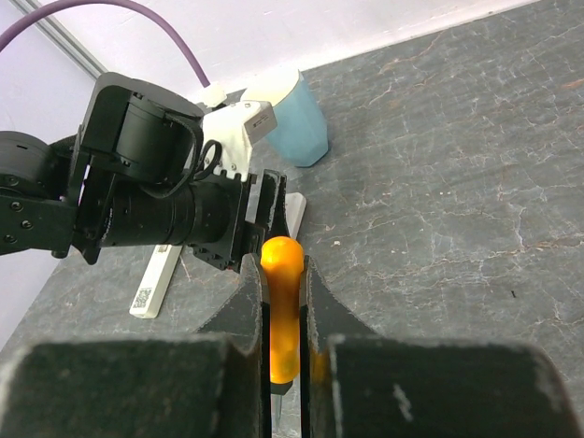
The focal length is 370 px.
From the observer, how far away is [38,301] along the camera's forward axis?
0.663 m

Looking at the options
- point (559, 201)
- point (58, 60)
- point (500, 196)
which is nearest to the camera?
point (559, 201)

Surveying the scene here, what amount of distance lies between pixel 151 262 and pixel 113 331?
4.22 inches

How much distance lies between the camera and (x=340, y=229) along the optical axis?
1.325 ft

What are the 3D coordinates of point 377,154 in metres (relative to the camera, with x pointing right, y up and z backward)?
(0.103, 0.077, -0.440)

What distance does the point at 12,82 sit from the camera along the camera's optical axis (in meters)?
0.717

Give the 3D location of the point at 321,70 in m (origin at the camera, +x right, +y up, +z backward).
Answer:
(0.051, 0.252, -0.619)

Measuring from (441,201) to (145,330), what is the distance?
391mm

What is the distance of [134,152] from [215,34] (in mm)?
543

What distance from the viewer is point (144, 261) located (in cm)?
56.2

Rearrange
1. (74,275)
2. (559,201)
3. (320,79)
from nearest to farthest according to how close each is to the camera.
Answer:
1. (559,201)
2. (320,79)
3. (74,275)

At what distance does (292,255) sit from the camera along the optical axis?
0.126 meters

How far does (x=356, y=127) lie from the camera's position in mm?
488

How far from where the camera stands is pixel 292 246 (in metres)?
0.128

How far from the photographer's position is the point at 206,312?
43.5 cm

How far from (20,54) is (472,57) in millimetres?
831

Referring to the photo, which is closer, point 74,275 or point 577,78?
point 577,78

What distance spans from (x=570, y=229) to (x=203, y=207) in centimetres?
29.4

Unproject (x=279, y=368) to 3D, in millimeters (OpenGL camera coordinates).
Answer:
(-5, -59, -144)

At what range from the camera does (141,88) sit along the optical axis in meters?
0.227

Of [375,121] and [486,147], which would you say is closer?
[486,147]

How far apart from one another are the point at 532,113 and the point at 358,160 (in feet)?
0.607

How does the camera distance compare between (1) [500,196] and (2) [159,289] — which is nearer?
(1) [500,196]
